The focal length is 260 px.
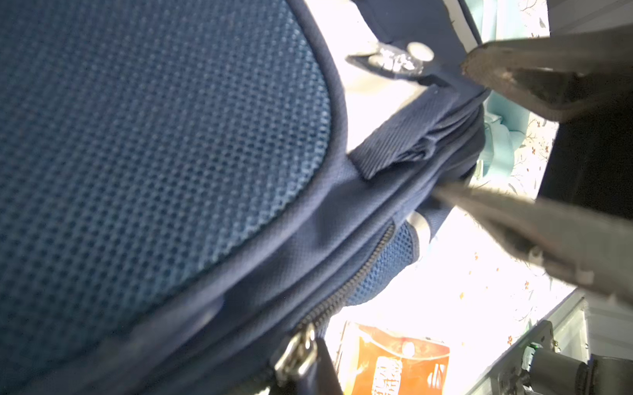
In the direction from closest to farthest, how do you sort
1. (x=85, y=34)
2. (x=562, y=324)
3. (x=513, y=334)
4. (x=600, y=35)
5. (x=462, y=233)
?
(x=85, y=34) < (x=600, y=35) < (x=462, y=233) < (x=513, y=334) < (x=562, y=324)

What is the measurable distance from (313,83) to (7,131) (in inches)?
2.44

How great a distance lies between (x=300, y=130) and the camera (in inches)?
2.40

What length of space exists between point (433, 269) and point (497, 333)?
0.578 feet

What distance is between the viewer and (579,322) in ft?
1.822

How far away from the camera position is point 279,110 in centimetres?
6.0

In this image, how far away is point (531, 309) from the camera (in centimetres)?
44.7

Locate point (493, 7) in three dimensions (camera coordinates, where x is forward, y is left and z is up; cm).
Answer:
(29.5, -19.0, 19.2)

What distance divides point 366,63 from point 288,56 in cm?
5.9

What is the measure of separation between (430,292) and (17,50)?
0.347 m

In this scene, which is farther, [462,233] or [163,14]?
[462,233]

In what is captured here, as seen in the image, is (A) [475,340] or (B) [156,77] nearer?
(B) [156,77]

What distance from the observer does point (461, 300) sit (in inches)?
13.37

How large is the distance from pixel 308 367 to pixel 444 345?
1.028ft

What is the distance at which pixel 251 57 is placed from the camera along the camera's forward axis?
61 mm

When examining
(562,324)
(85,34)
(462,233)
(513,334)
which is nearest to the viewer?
(85,34)

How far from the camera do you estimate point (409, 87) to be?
112 mm

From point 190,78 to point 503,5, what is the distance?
379 millimetres

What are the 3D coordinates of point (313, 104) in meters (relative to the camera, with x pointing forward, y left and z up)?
(0.063, 0.001, 0.021)

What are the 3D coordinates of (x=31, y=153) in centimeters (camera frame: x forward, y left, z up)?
(4.7, 5.5, 0.8)

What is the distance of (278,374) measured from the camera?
0.065 meters

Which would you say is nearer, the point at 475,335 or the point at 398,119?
the point at 398,119

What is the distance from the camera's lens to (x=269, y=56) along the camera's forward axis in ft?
0.204
